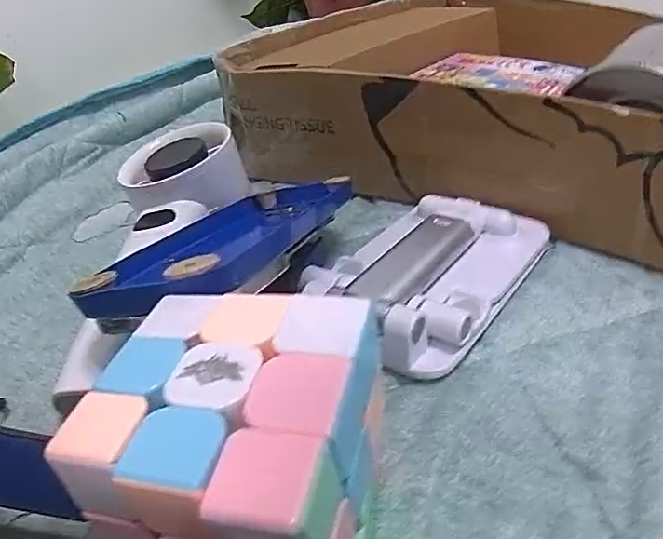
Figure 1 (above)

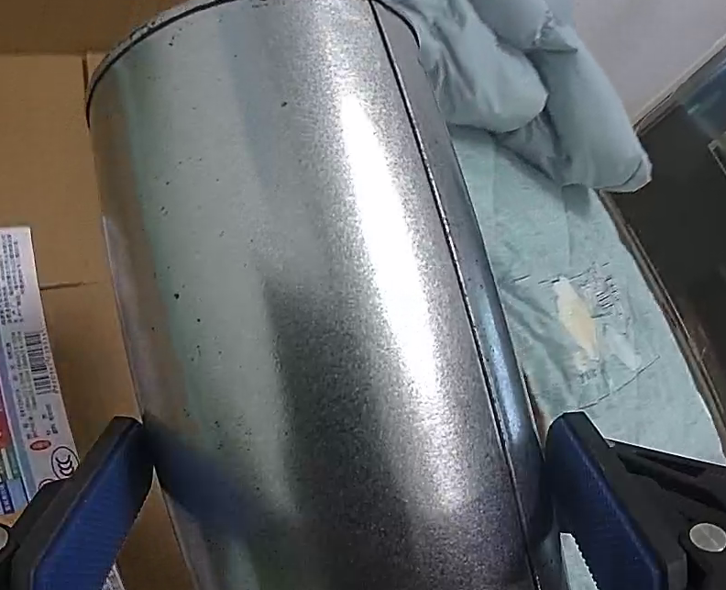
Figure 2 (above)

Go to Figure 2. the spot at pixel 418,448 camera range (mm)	93
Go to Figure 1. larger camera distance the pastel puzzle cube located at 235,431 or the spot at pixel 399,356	spot at pixel 399,356
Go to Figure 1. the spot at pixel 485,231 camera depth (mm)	224
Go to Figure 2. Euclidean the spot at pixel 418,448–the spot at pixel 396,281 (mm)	29
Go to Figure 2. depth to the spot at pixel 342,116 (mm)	104
